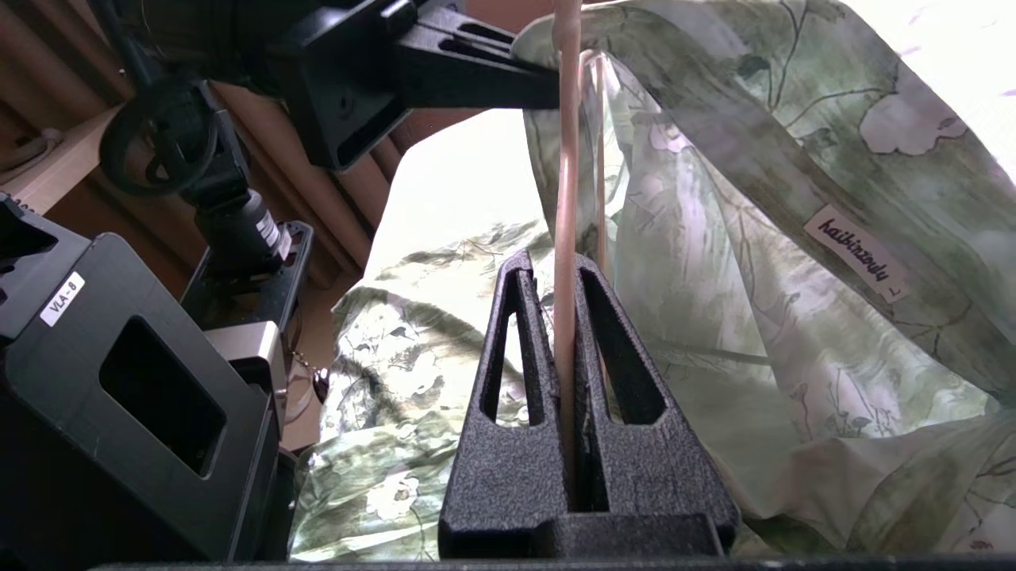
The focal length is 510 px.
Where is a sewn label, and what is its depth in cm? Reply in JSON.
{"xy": [72, 286], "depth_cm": 31.9}
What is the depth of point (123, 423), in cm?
34.3
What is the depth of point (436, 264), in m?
0.57
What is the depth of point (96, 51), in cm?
141.8
